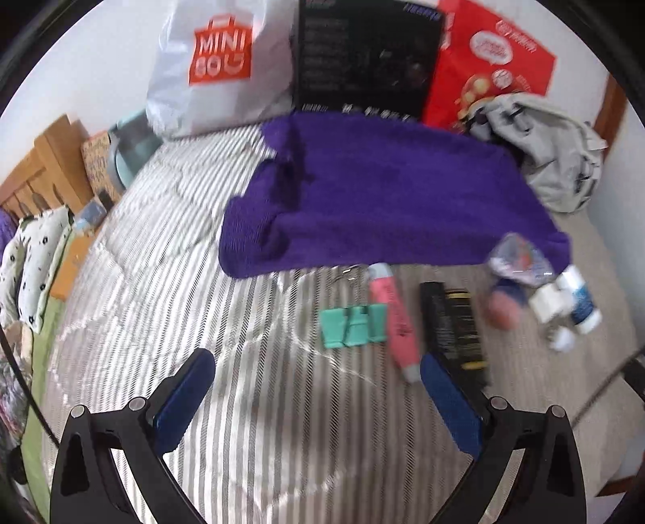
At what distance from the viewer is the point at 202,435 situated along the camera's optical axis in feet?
0.393

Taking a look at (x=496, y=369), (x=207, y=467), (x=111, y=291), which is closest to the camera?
(x=207, y=467)

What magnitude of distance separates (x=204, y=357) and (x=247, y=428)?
62 mm

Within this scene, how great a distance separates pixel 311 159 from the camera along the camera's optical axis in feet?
0.844

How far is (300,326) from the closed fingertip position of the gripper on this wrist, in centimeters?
3.4

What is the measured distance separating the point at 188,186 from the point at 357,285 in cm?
22.1

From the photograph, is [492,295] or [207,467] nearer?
[207,467]

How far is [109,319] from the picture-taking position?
0.509ft

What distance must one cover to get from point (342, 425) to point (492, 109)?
0.447 m

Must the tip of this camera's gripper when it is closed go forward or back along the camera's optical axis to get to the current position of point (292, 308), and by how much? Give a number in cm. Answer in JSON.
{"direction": "forward", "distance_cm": 3.9}

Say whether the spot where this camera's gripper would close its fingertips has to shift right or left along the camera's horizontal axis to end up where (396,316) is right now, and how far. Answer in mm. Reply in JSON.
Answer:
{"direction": "right", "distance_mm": 52}

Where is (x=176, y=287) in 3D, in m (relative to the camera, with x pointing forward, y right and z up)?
(0.175, -0.114, -0.006)

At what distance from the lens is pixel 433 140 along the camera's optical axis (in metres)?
0.281

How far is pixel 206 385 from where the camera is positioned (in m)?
0.095

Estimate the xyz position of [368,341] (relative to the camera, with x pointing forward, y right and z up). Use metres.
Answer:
(0.155, 0.032, -0.040)

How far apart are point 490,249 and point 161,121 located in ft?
1.538

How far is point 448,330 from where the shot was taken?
152 mm

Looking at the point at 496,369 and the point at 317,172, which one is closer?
the point at 496,369

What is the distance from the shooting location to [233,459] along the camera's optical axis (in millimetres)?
114

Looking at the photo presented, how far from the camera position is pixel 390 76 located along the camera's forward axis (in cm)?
27.0

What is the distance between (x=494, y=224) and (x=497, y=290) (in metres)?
0.098

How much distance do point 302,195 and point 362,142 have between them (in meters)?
0.135

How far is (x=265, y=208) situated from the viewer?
159mm

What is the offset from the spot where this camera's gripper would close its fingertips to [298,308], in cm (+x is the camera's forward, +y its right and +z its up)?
(3.9, -1.4, 1.5)

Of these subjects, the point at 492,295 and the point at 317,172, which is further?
the point at 317,172

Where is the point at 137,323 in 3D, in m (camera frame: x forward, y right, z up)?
(0.156, -0.144, -0.035)

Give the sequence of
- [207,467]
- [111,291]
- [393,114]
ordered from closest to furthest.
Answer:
[207,467] < [111,291] < [393,114]
